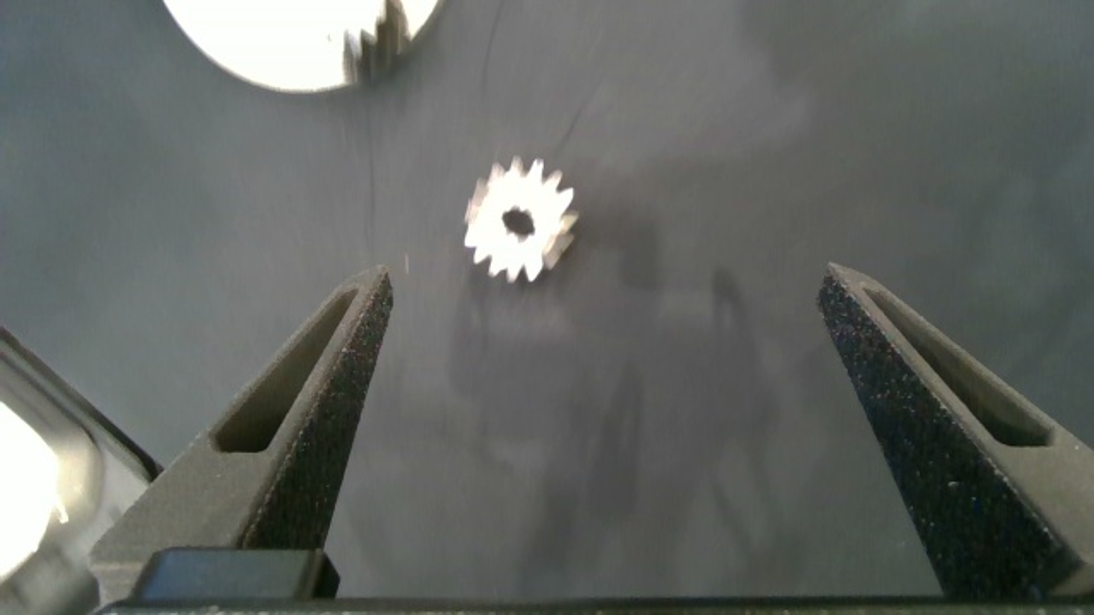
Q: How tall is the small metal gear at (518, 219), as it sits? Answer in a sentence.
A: It stands 2.3 cm high.
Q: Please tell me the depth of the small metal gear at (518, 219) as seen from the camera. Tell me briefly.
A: Approximately 22.0 cm.
